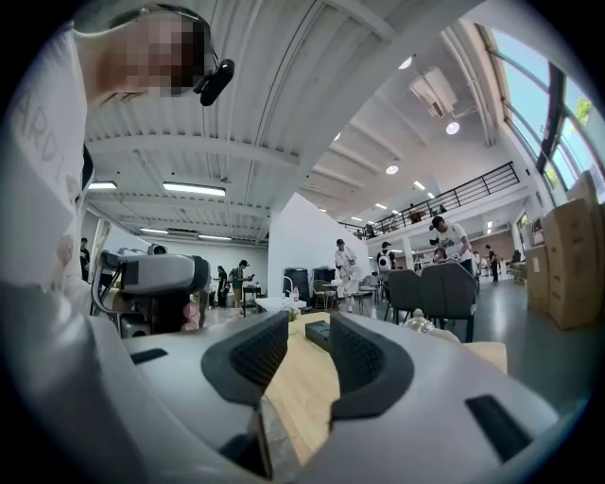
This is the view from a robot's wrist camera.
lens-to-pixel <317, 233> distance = 4.41 metres
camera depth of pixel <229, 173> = 2.33 metres
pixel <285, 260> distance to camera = 3.48 metres
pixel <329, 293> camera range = 2.72 metres
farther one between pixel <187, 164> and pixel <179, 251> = pixel <179, 251>
